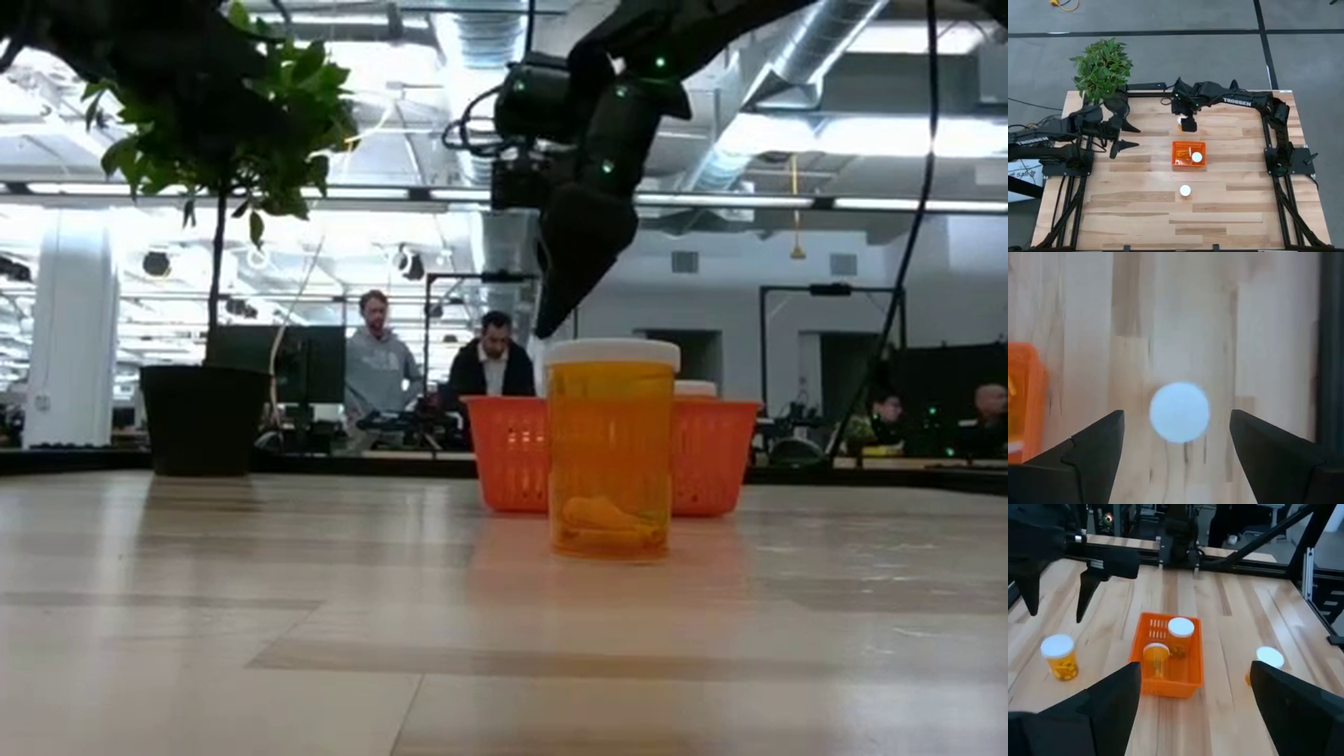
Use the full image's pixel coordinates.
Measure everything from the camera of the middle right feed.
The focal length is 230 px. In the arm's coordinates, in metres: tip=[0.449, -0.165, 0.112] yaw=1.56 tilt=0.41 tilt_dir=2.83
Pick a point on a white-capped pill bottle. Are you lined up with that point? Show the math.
White-capped pill bottle: at (1178, 412)
Spot straight below the gripper: (1161, 407)
Gap right in the picture ≈ 0.012 m
Gap up in the picture ≈ -0.004 m
Picture right, in the arm's axes = (cos(yaw), sin(yaw)) = (cos(1.56), sin(1.56)) = (0.011, 1.000)
Picture up, in the arm's axes = (-sin(yaw), cos(yaw)) = (-1.000, 0.011)
Move = gap right × picture right + gap up × picture up = 0.012 × (0.011, 1.000) + (-0.004) × (-1.000, 0.011) = (0.004, 0.012) m
Goal = tip + move = (0.449, -0.165) + (0.004, 0.012) = (0.453, -0.153) m
Distance to move = √(0.004² + 0.012²) = 0.013 m
Lined up (within 0.02 m)? 0.013 < 0.02, so yes
